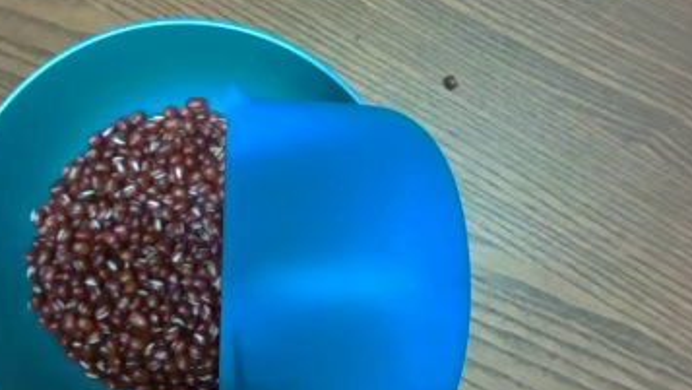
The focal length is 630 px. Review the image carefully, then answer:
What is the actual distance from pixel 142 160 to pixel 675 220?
258 millimetres

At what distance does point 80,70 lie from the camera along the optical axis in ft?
0.73

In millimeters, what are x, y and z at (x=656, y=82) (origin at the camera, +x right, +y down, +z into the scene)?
(151, -55, 342)

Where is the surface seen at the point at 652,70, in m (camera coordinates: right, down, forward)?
(0.150, -0.061, 0.343)

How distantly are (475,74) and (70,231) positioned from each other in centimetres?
21.2

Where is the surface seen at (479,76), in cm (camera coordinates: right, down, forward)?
(6.5, -5.9, 33.4)

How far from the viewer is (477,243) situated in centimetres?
32.4

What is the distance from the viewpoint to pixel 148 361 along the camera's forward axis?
0.804 feet

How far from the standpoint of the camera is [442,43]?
334mm

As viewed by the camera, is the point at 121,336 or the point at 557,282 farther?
the point at 557,282

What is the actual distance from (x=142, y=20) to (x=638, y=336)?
294 mm

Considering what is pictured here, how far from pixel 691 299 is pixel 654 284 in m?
0.02

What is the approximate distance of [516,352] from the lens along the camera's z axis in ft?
1.05

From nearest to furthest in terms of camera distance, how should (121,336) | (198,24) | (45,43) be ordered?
(198,24) < (121,336) < (45,43)

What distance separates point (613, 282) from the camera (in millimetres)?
328

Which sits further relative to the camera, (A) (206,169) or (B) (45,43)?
(B) (45,43)

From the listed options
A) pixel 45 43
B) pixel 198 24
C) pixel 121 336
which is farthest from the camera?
pixel 45 43

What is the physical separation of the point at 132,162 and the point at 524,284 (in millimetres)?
197

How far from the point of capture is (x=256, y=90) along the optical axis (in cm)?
25.4

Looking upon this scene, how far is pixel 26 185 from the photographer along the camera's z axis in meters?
0.23

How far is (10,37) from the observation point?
1.027 ft
